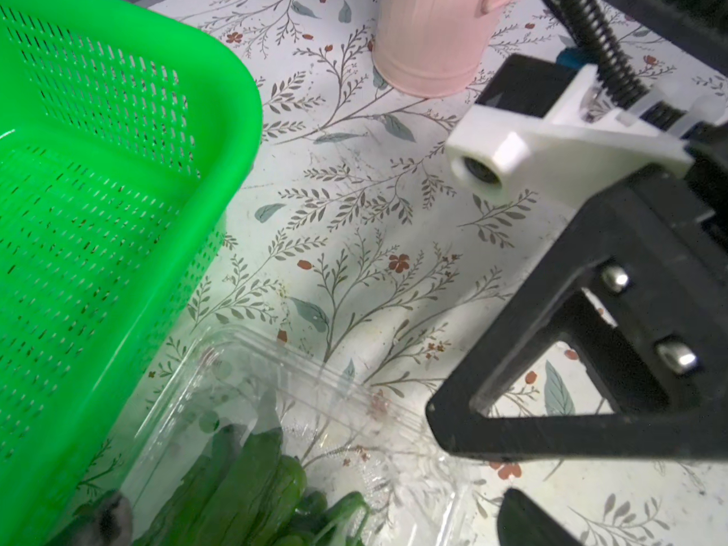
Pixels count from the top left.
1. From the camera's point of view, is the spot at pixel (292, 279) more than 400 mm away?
No
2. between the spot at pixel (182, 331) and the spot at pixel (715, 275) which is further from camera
The spot at pixel (182, 331)
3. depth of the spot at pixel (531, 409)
235 mm
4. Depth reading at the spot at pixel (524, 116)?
161 mm
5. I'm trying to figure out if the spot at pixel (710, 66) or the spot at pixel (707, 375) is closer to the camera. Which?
The spot at pixel (707, 375)
